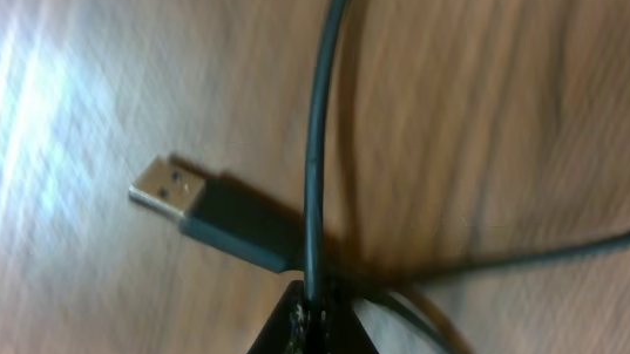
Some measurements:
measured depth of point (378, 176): 9.9cm
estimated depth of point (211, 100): 9.3cm
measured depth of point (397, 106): 9.6cm
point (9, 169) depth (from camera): 9.3cm
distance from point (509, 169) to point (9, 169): 12.7cm
